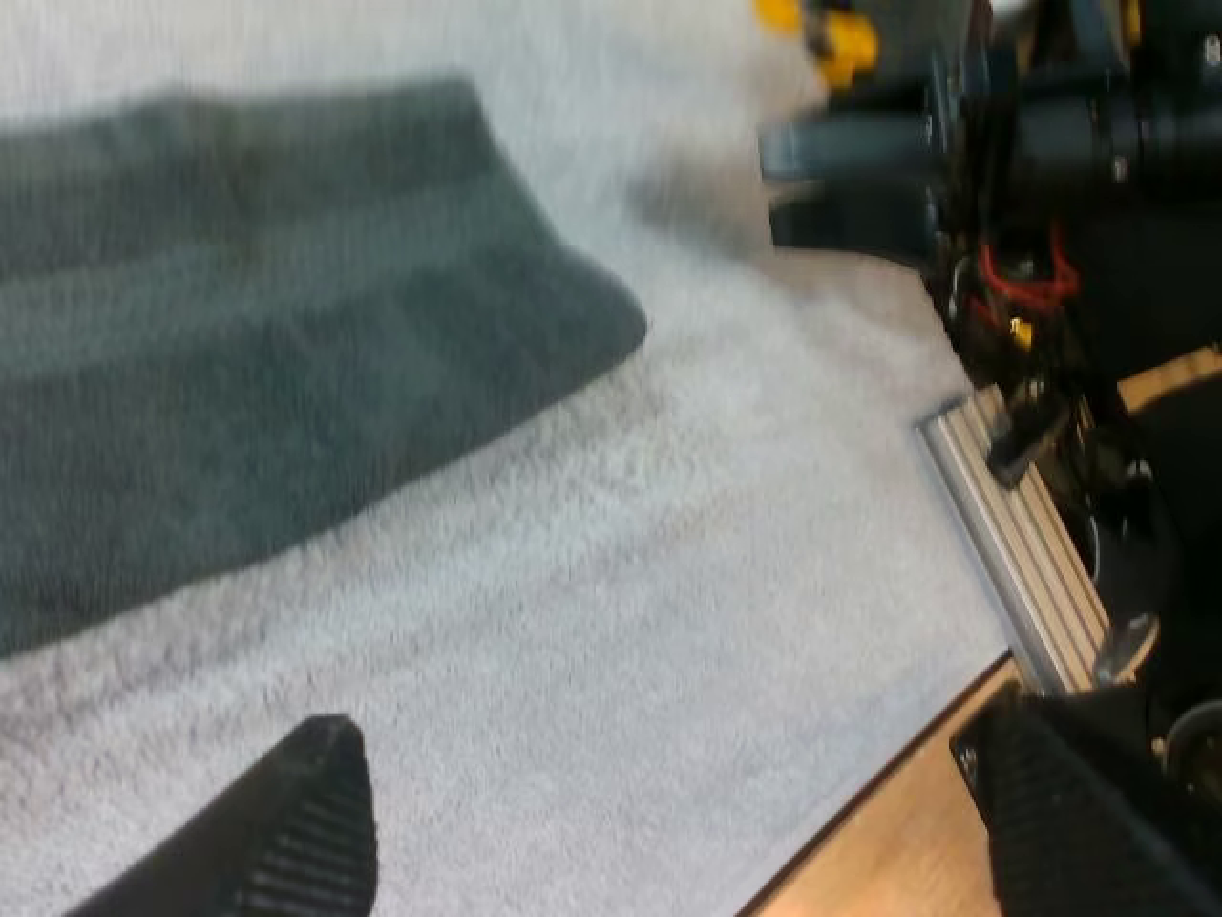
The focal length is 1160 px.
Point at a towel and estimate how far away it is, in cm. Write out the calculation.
Pixel: (249, 404)
Endpoints: (174, 101), (335, 522)
Size in the image = √((335 - 174)² + (522 - 101)²) = 451 px
Real size ≈ 14.2 cm
Distance from the camera = focal length · real size / size in the image = 1160 · 14.2 / 451 = 36.5 cm
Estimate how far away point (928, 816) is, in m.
0.510
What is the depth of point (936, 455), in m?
0.600
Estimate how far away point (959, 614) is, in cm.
57.6
